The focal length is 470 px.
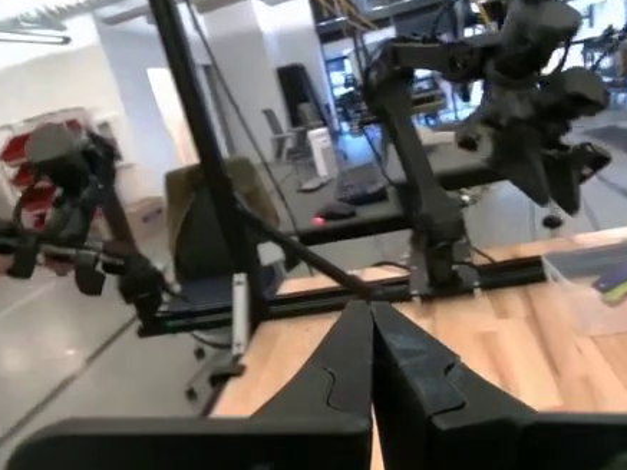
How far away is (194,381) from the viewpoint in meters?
2.40

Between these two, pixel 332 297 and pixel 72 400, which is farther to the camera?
pixel 72 400

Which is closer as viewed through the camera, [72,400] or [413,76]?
[413,76]

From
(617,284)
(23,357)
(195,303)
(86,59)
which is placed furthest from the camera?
(86,59)

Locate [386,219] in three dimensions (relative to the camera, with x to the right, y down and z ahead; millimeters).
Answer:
(188, -38, 1188)

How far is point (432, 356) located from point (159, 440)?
5.2 cm

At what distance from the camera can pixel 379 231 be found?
120.4 cm

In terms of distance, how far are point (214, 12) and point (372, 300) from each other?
5530 mm

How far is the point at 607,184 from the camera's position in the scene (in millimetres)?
3933

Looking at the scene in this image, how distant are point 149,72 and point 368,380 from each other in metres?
6.28

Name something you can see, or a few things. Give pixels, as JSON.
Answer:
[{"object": "basket", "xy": [584, 271]}]

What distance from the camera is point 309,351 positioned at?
77.8cm

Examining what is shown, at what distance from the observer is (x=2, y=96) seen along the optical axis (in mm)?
5347

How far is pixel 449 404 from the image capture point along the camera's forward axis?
0.198 ft

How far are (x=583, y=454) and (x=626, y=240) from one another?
3.173 feet

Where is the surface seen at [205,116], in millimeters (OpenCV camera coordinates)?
(-183, -202, 803)

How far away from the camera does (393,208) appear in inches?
48.28

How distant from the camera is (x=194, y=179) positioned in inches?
94.57
